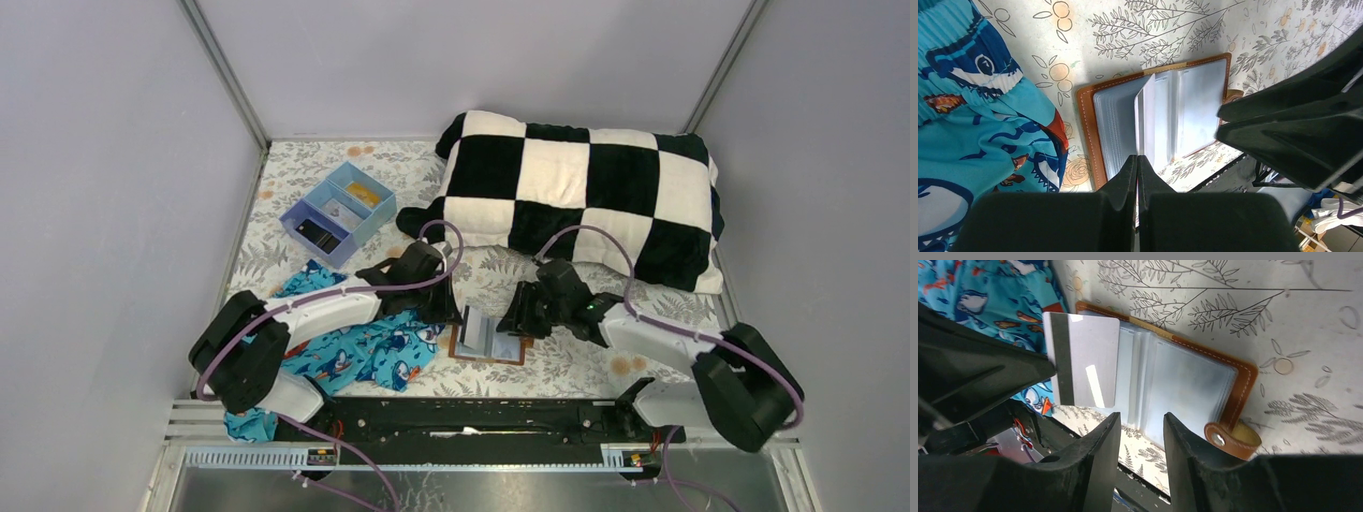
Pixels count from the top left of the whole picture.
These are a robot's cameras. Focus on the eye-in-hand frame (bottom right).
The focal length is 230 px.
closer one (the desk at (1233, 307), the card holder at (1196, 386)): desk
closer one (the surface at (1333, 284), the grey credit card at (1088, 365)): surface at (1333, 284)
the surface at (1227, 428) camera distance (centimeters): 15
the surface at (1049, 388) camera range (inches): 10
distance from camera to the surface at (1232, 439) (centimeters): 14
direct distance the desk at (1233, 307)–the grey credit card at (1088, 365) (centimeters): 11
